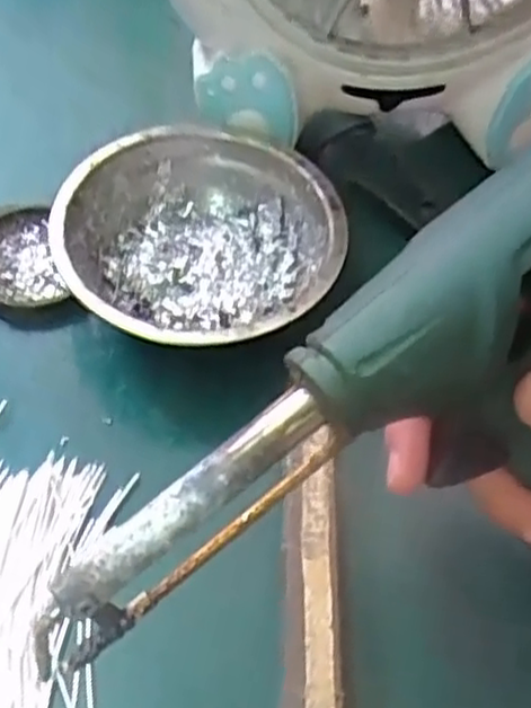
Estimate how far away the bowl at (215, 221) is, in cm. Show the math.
Opposite edges: (47, 234), (348, 234)
True size ≈ 13.7 cm
Size in pixels = 348 - 47 = 301 px
Focal length ≈ 780 px
Distance from the camera = focal length · true size / size in pixels = 780 · 13.7 / 301 = 35.5 cm
